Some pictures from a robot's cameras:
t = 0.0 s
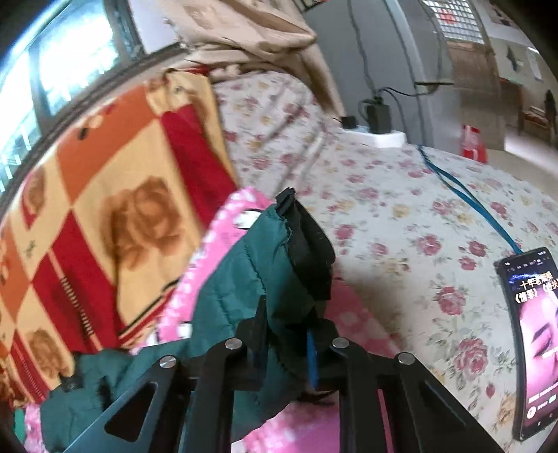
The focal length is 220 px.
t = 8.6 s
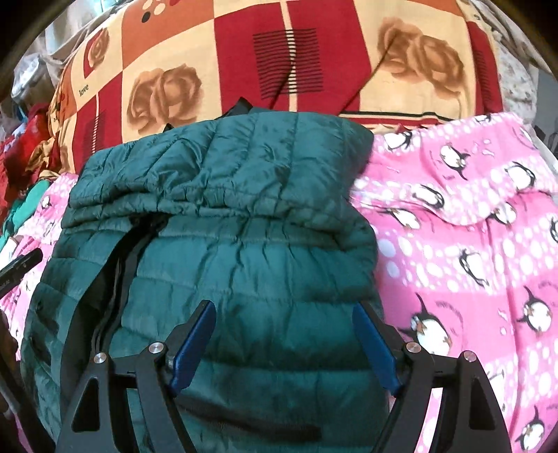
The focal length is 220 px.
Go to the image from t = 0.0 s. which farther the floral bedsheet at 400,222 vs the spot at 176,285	The spot at 176,285.
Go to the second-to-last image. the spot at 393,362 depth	2.6 in.
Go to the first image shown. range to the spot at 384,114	13.8 in.
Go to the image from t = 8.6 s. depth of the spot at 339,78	10.1 in.
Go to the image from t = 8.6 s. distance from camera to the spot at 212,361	4.5 in.
